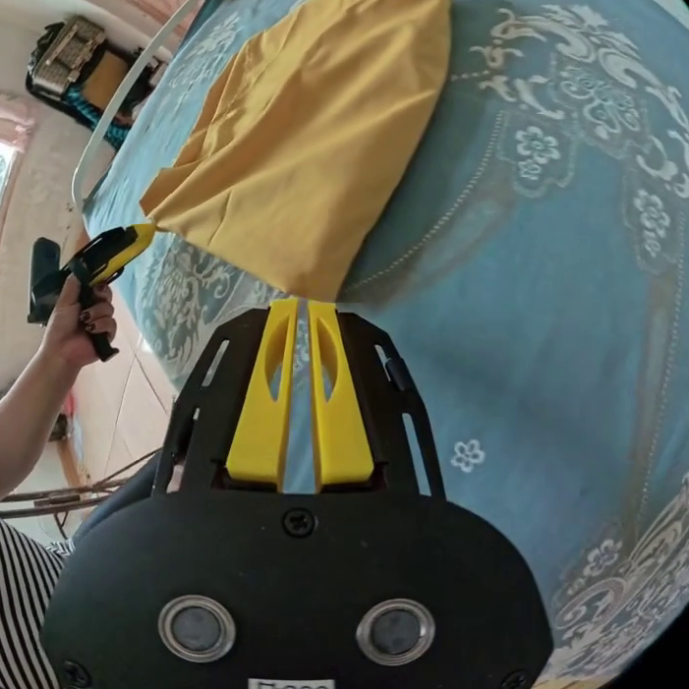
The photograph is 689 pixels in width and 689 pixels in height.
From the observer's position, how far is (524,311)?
0.184 m

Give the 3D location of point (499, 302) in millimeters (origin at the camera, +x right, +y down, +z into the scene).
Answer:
(118, -29, 191)

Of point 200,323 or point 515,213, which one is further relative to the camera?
point 200,323

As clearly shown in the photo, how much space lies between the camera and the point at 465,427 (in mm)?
203

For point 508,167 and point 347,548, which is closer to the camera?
point 347,548

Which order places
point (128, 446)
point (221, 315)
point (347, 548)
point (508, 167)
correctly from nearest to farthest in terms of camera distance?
point (347, 548)
point (508, 167)
point (221, 315)
point (128, 446)

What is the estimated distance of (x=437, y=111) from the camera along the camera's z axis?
0.636ft

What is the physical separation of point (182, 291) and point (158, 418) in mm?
1583

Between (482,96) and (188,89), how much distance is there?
655 millimetres

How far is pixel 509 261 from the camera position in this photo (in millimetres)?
186

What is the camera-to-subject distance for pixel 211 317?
31.1cm

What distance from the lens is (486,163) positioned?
184 millimetres

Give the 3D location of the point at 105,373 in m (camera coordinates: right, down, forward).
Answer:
(-2.078, 0.328, 1.838)

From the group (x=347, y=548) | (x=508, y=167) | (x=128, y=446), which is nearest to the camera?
(x=347, y=548)

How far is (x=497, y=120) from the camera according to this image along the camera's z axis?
0.562ft

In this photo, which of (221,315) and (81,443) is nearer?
(221,315)

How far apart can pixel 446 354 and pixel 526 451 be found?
0.101 m

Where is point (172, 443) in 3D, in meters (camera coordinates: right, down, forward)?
(-0.045, 0.028, 0.063)

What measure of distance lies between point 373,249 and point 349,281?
1.39 inches

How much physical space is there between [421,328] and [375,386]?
0.469ft

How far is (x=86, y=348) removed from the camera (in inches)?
10.11

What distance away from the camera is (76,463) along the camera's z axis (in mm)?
2316

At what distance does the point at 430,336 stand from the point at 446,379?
0.117 ft
